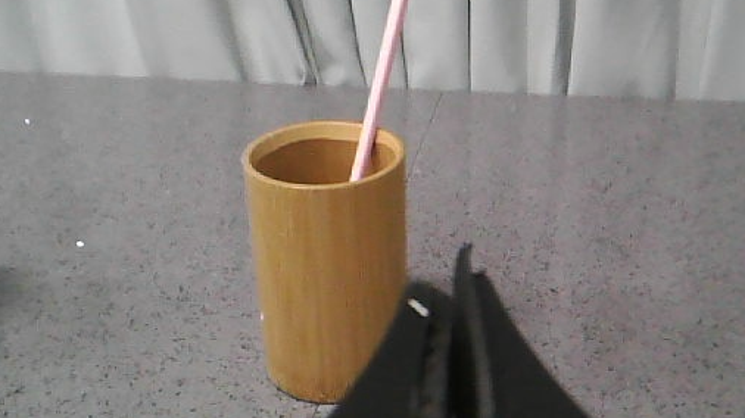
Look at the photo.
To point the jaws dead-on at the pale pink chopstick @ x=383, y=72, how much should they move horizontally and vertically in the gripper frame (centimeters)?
Left 3.2 cm, then down 2.9 cm.
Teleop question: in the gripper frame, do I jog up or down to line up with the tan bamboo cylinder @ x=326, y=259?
Down.
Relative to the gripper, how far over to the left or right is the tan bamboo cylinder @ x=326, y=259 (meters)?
Left 0.057 m.
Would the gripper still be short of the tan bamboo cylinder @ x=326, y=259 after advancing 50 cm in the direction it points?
No.
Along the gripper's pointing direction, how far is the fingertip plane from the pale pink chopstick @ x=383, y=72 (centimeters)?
Roughly 26.4 cm.
